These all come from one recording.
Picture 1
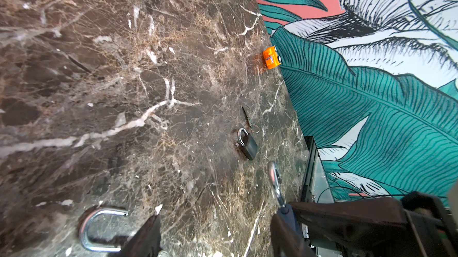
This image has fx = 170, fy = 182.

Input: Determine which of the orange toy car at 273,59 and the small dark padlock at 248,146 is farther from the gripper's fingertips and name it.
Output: orange toy car
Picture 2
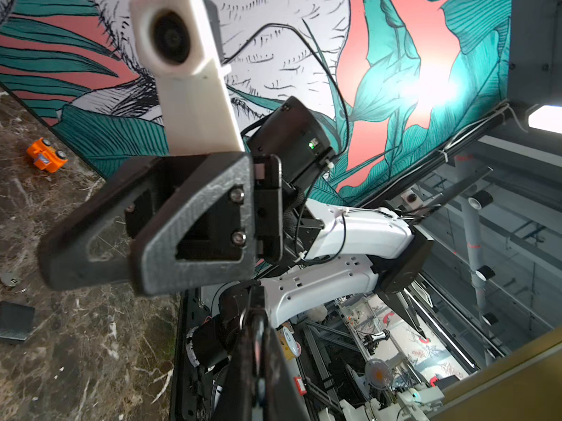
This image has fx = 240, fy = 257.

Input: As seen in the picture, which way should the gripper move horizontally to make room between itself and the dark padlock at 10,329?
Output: right
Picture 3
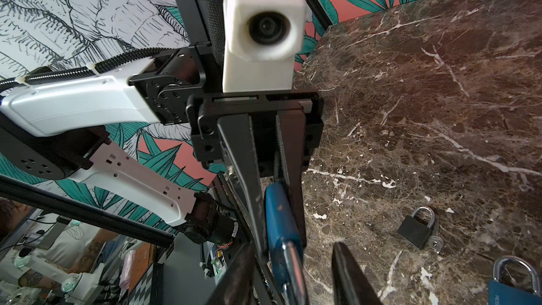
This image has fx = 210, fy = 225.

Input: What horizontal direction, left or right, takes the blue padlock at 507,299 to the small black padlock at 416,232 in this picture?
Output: left
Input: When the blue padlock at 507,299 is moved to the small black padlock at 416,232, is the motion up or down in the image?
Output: up
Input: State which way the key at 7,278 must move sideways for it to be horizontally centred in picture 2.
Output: right
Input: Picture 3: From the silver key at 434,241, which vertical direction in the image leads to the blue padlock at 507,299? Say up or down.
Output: down
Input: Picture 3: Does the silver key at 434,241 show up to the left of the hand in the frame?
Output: no
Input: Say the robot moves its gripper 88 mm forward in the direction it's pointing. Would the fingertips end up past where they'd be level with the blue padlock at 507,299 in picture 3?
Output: yes
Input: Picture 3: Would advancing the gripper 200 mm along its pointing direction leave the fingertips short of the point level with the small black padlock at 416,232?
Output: no
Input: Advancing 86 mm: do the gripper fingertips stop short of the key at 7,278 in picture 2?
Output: yes
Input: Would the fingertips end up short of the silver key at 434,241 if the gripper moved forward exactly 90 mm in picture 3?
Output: yes
